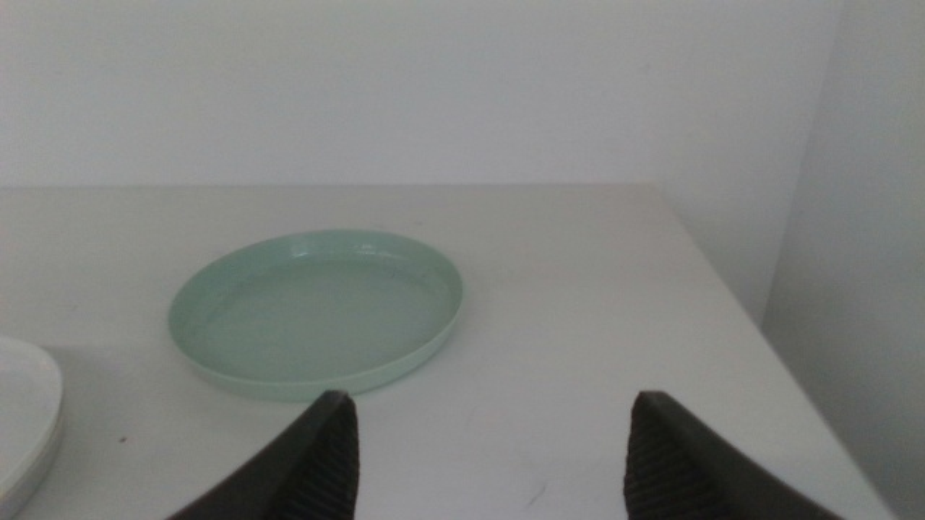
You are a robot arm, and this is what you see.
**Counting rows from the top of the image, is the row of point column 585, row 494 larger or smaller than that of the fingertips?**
The row number is larger for point column 585, row 494.

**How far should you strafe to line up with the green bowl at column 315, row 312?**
Probably 4.3 in left.

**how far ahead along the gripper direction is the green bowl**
The green bowl is 12.0 in ahead.

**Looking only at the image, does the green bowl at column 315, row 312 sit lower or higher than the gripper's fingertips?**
The green bowl at column 315, row 312 is higher in the image.

